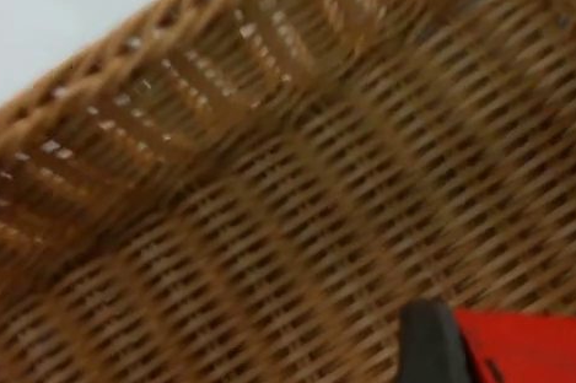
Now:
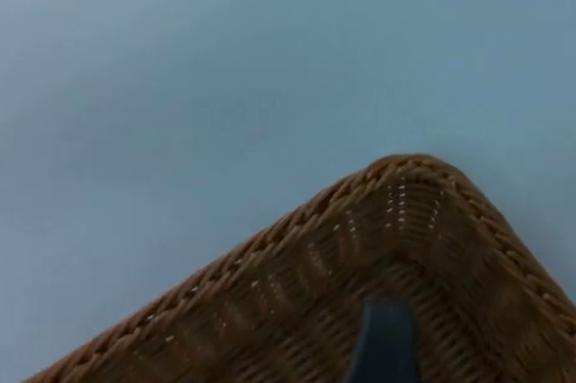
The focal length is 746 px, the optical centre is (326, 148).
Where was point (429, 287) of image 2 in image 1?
[555, 30]
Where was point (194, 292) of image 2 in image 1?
[135, 47]
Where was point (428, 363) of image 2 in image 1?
[549, 156]
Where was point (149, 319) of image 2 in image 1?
[60, 94]
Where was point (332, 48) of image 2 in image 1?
out of view
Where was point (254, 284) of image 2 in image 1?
[247, 30]
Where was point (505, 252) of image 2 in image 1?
out of view
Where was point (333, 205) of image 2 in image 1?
out of view
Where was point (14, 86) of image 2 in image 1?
out of view
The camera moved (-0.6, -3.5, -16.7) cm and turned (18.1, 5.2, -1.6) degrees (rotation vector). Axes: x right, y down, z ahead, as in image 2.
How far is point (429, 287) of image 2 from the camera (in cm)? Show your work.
Match in image 1: (555, 30)
Lens distortion: small
Corrected for the turn = (555, 30) rotated by (-18.1, -5.2, 1.6) degrees = (482, 273)
Parallax in x = 482 - 429 = 53 px
Pixels from centre = 482 - 326 = 156 px
Depth = (focal length * move right - pixels from centre * move ahead) / parallax = (746 * (-0.6) - 156 * (-16.7)) / 53 = (-447.6 - (-2605.2)) / 53 = 2157.6 / 53 = 40.7 cm
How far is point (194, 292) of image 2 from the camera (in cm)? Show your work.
Match in image 1: (135, 47)
Lens distortion: small
Corrected for the turn = (135, 47) rotated by (-18.1, -5.2, 1.6) degrees = (59, 279)
Parallax in x = 59 - 194 = -135 px
Pixels from centre = 59 - 326 = -267 px
Depth = (focal length * move right - pixels from centre * move ahead) / parallax = (746 * (-0.6) - (-267) * (-16.7)) / (-135) = (-447.6 - 4458.9) / (-135) = -4906.5 / (-135) = 36.3 cm
